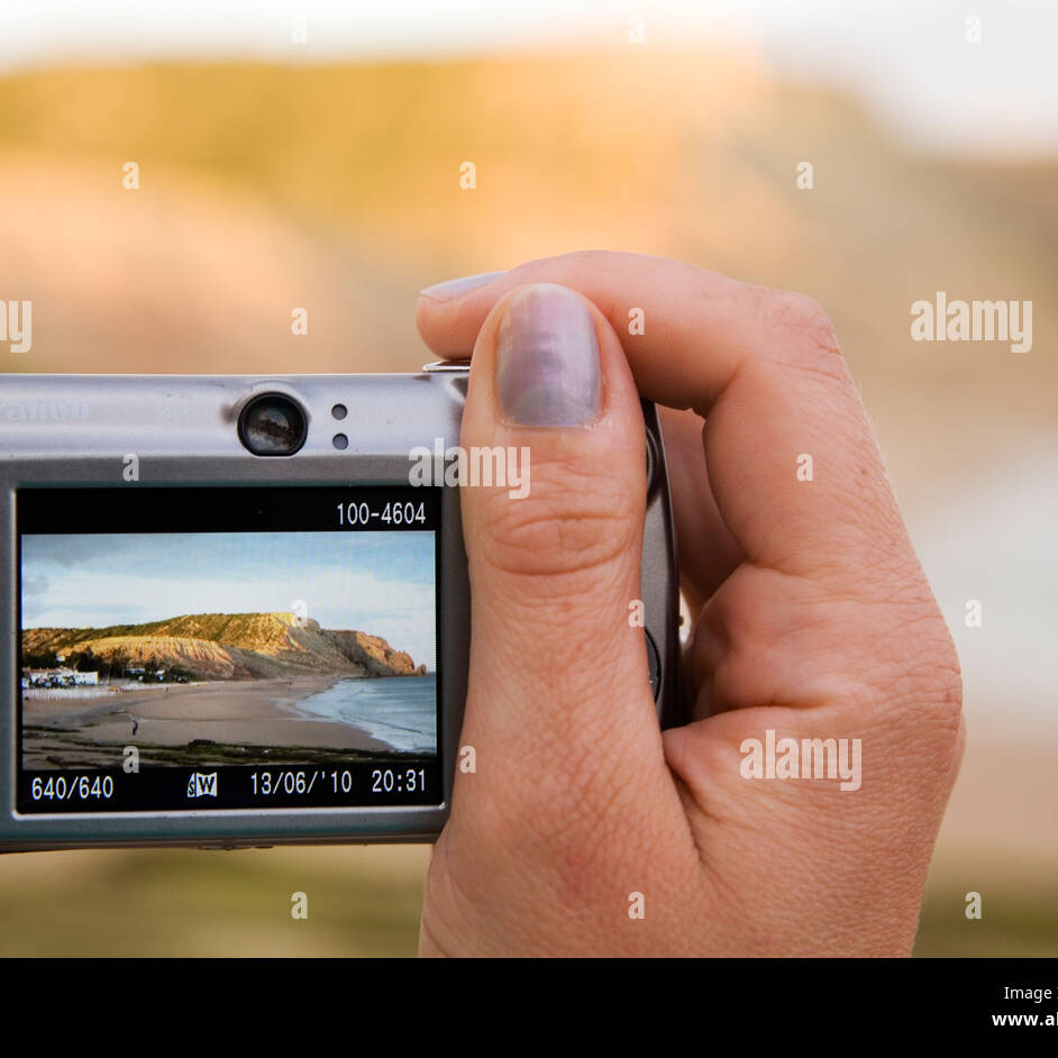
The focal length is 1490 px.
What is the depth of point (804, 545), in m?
0.188
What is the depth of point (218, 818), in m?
0.186
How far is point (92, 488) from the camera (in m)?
0.182
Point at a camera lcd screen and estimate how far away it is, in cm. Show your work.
Pixel: (227, 649)
Endpoints: (17, 653), (438, 644)
Span in the image = √((438 − 17)² + (653 − 644)²) = 421 px
Real span ≈ 5.1 cm
Depth = focal length × real span / span in the image = 1490 × 5.1 / 421 = 18.0 cm
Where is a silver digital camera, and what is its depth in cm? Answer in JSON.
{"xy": [227, 609], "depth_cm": 18.0}
